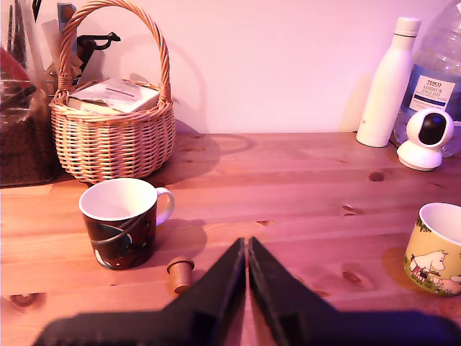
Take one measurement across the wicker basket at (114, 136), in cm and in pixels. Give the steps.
True size ≈ 15.7 cm
Edge pixels: (55, 95), (169, 85)
Size in the image = sqrt((169 - 55)^2 + (95 - 85)^2) = 114 px
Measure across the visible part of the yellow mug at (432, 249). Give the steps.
True size ≈ 10.2 cm
Edge pixels: (432, 202), (432, 293)
Size in the image = 293 - 202 = 91 px
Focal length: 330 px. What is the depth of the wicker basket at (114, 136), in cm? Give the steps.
Depth = focal length * true size / size in the image = 330 * 15.7 / 114 = 45.4 cm
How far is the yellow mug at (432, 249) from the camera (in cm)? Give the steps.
Depth = focal length * true size / size in the image = 330 * 10.2 / 91 = 37.0 cm
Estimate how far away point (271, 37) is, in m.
0.619
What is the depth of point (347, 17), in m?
0.623
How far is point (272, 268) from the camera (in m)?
0.102
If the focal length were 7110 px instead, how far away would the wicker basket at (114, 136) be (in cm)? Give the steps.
Depth = focal length * true size / size in the image = 7110 * 15.7 / 114 = 979.2 cm
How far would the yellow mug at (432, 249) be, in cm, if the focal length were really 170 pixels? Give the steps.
Depth = focal length * true size / size in the image = 170 * 10.2 / 91 = 19.1 cm
